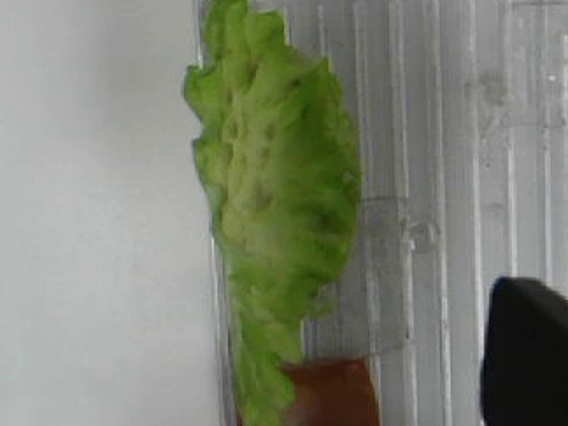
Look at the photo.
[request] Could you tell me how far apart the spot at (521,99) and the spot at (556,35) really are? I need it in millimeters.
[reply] 22 millimeters
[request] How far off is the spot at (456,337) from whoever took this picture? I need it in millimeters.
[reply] 295 millimeters
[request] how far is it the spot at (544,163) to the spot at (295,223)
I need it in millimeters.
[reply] 83 millimeters
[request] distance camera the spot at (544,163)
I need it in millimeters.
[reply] 285 millimeters
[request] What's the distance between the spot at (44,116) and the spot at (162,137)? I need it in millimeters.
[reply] 38 millimeters
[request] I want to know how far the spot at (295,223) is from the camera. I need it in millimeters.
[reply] 270 millimeters
